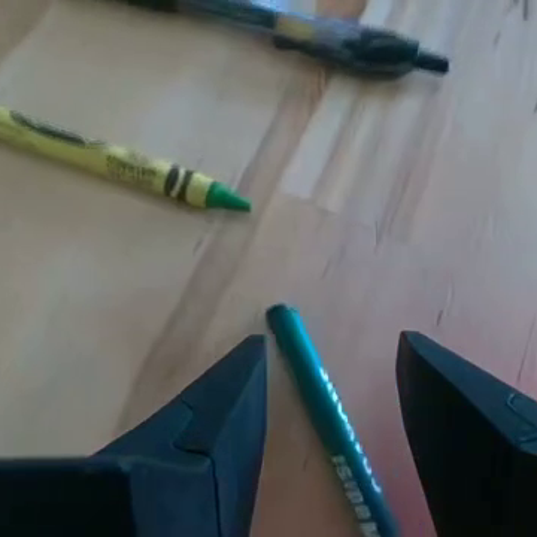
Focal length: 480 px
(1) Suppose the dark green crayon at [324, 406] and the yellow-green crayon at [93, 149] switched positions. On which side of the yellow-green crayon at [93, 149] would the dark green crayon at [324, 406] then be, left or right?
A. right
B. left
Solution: B.
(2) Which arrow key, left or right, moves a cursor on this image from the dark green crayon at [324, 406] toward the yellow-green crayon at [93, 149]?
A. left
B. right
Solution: A.
